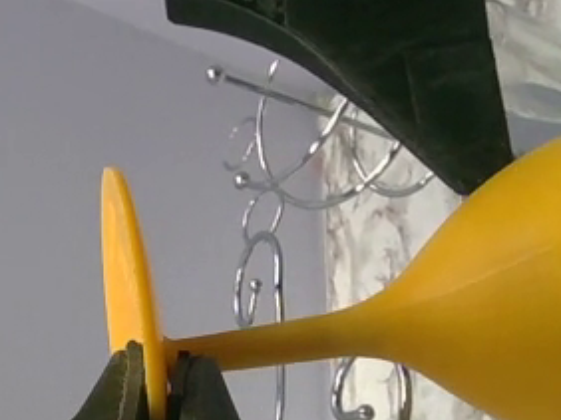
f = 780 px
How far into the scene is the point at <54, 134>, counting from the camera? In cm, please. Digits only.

84.0

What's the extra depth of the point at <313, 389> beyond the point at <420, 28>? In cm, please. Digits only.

61.7

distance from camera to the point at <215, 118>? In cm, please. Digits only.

97.8

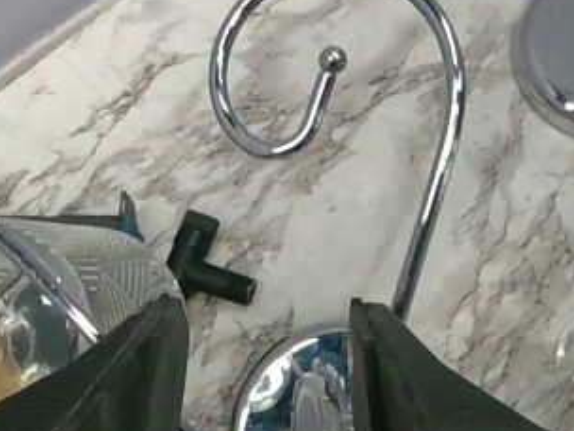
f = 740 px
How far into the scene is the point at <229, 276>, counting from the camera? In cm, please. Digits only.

49.1

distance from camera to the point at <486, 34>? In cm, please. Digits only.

56.1

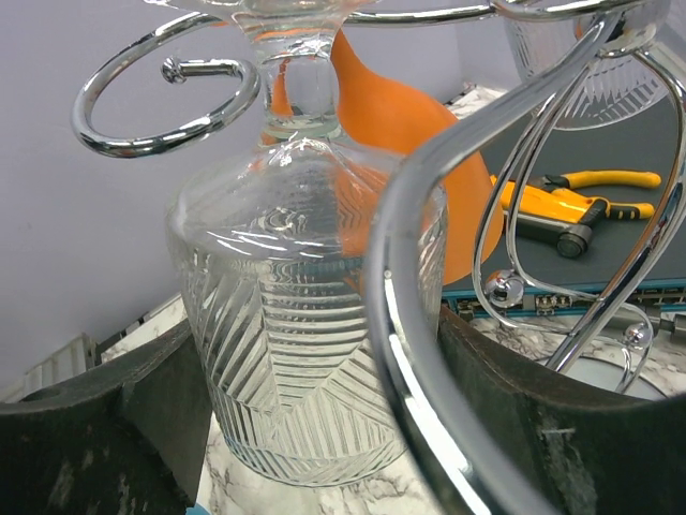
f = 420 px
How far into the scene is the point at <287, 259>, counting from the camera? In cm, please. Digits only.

7.4

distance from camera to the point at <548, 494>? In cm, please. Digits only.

6.7

